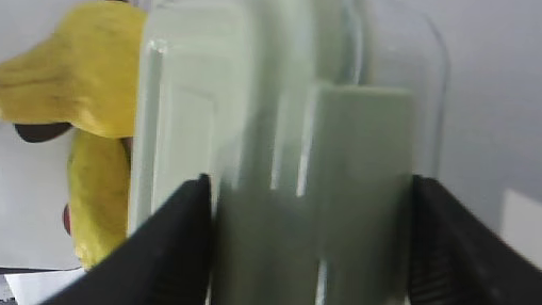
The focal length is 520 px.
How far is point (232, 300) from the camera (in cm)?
10.5
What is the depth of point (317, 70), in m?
0.097
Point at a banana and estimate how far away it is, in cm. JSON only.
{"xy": [77, 78], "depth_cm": 24.6}
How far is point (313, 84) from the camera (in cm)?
9.6
